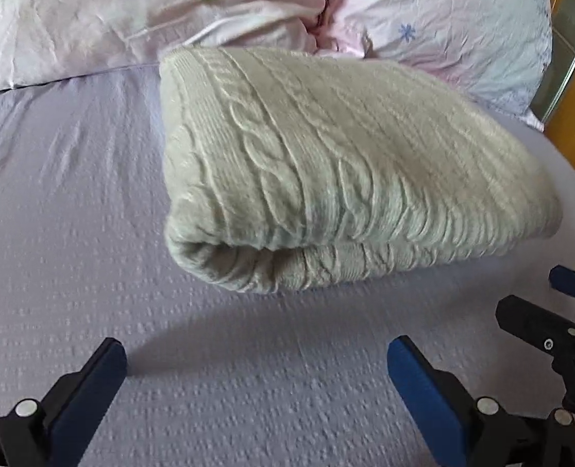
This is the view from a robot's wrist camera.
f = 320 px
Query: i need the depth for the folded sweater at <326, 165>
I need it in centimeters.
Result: 10.6 centimeters
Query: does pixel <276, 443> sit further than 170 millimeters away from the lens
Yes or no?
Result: No
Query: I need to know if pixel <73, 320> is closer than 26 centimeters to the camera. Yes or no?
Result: Yes
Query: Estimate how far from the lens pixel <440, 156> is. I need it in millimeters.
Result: 145 millimeters
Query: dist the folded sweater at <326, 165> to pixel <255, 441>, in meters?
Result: 0.100 meters
